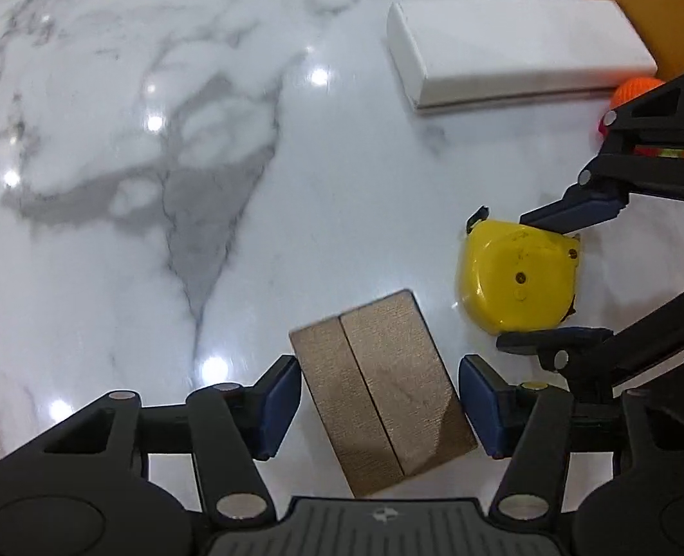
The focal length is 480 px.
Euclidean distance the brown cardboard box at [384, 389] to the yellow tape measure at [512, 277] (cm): 9
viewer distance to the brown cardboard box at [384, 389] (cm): 13
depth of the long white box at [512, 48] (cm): 21
